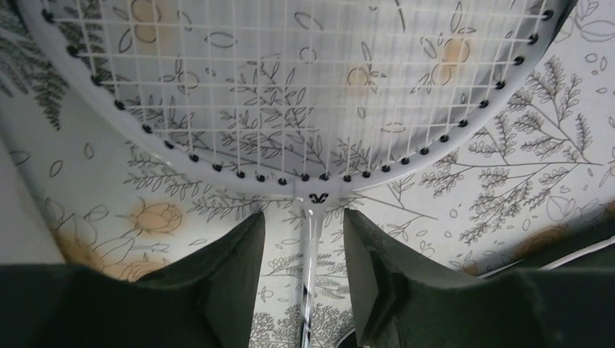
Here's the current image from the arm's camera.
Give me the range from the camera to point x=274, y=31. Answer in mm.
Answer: 111 mm.
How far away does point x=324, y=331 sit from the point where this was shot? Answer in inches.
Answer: 8.1 in.
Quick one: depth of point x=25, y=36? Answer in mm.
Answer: 98 mm.
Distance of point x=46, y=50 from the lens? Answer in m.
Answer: 0.098 m.
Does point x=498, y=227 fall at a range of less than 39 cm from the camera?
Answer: Yes.
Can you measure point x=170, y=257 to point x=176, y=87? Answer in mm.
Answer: 83 mm.
